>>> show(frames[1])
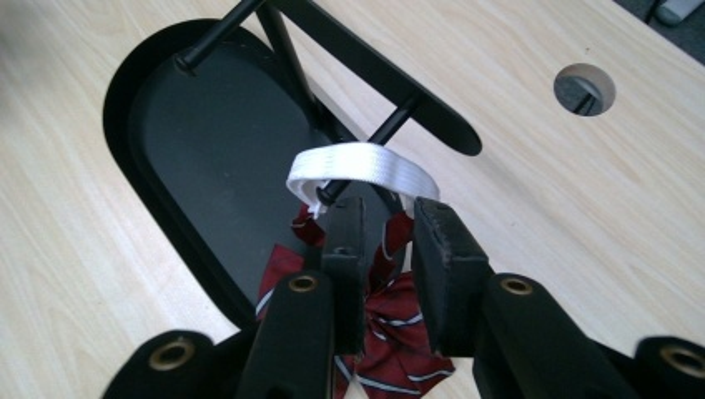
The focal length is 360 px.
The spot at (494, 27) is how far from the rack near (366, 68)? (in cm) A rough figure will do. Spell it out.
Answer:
Twenty-six centimetres
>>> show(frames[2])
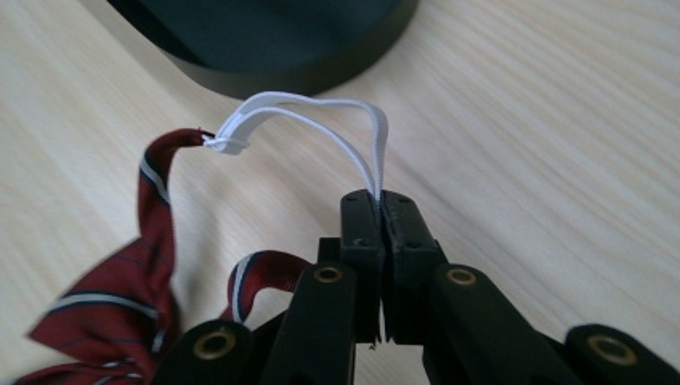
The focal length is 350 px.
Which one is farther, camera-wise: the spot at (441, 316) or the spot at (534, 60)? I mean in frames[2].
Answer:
The spot at (534, 60)
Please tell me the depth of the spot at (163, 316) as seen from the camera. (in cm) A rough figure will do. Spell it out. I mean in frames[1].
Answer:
Twenty-eight centimetres
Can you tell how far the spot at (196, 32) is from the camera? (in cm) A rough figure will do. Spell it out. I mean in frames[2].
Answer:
Nineteen centimetres
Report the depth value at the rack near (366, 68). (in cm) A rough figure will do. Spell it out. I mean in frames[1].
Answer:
Twelve centimetres
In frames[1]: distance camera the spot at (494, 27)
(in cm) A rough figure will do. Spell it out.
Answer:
Thirty-two centimetres
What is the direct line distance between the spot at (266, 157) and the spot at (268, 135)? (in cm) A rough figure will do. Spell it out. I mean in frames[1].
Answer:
Two centimetres
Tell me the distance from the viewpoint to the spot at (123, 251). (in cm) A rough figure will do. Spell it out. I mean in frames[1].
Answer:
Thirty centimetres
